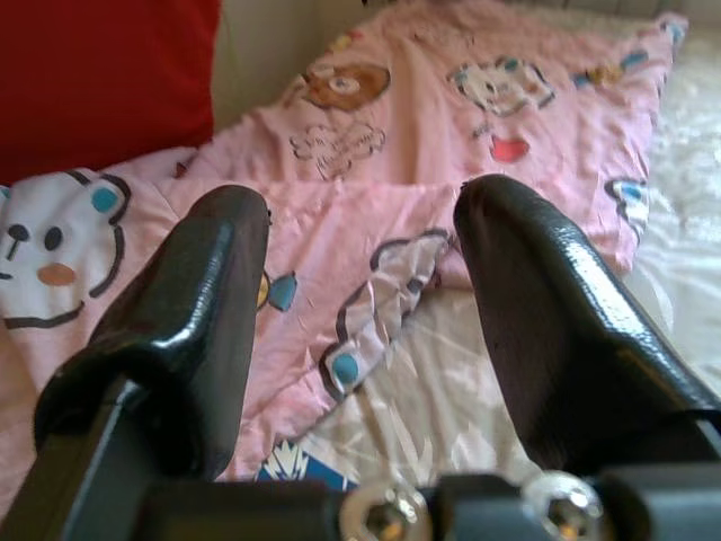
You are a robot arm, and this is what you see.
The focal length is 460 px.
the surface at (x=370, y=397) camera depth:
42 cm.
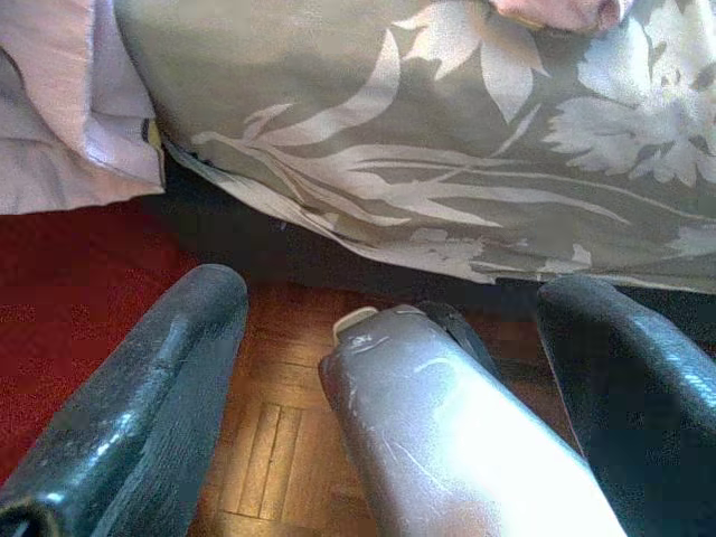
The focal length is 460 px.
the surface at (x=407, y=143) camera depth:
25 cm.
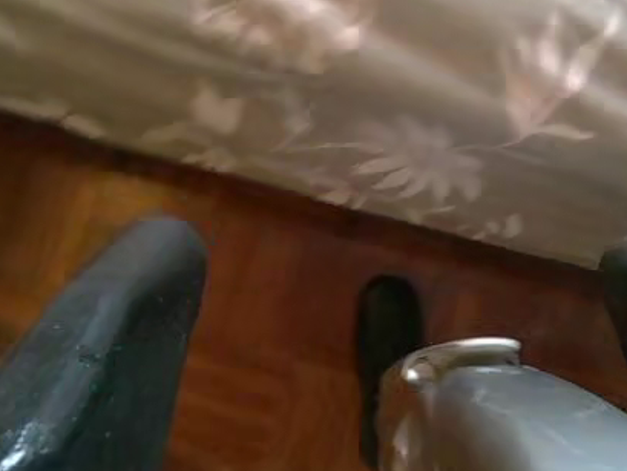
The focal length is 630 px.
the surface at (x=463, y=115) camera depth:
29 cm.
